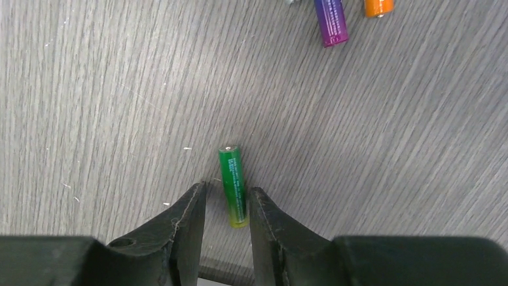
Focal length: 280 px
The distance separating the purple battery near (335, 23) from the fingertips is 4 inches.
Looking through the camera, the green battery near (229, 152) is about 5 inches away.
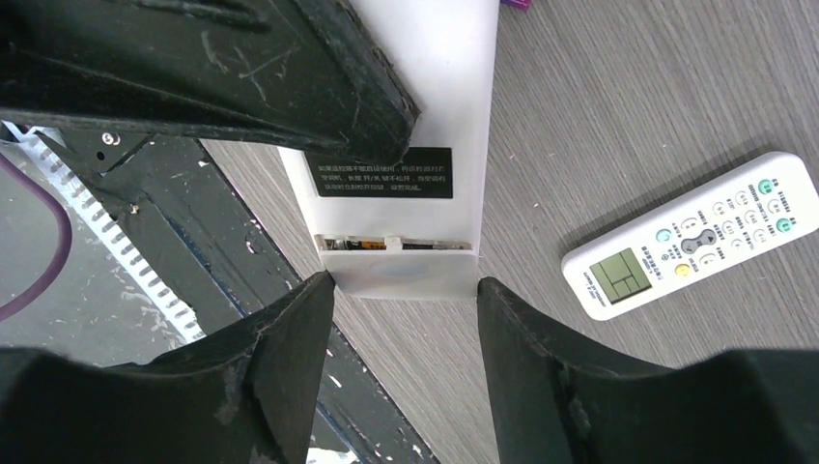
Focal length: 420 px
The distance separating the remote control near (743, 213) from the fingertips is 8 inches.
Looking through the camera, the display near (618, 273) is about 10 inches away.
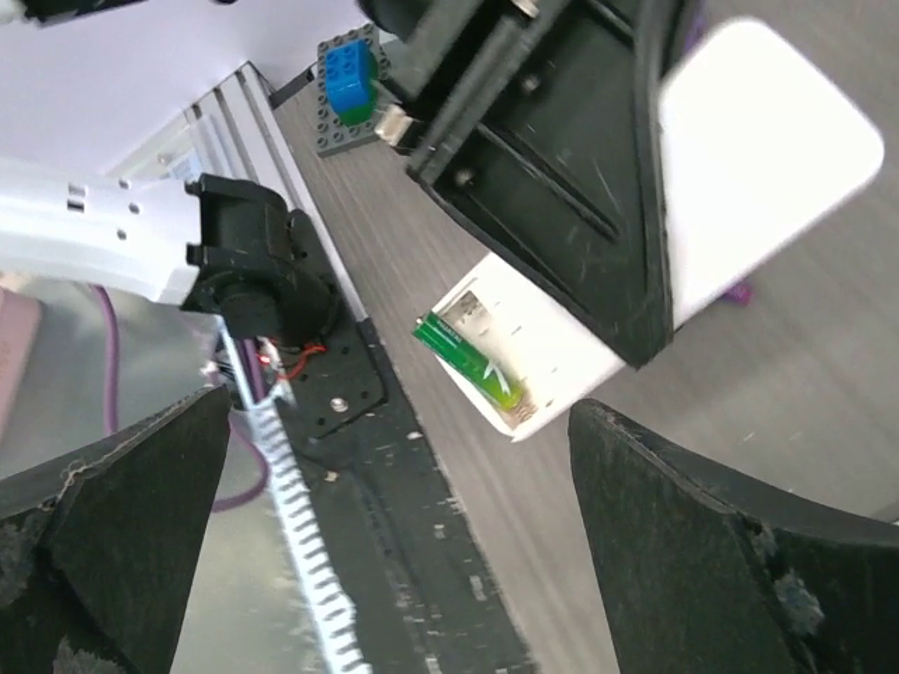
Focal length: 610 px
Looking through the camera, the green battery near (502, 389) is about 8 inches away.
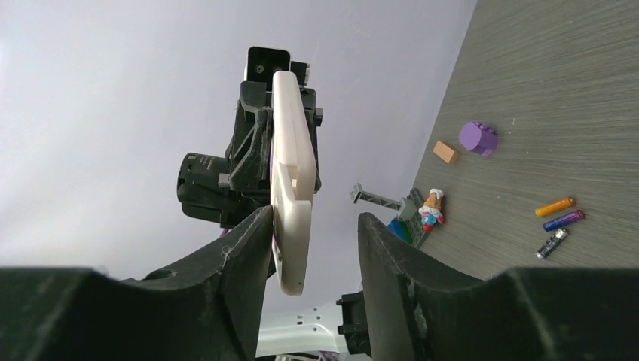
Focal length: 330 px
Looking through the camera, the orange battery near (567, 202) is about 14 inches away.
